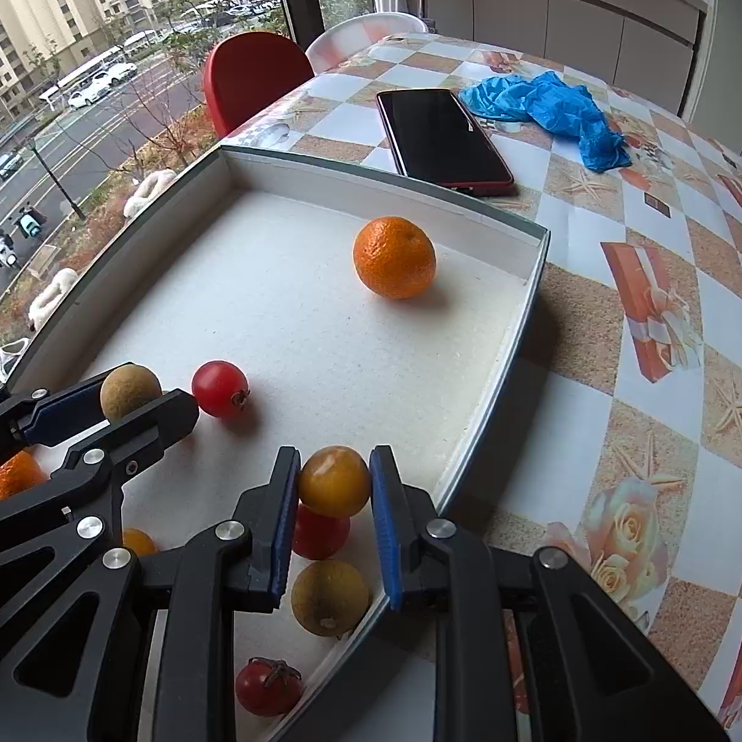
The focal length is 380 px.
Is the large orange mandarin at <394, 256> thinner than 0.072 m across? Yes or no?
Yes
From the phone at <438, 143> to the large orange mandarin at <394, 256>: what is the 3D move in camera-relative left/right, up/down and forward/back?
0.050 m left, 0.113 m down, 0.076 m back
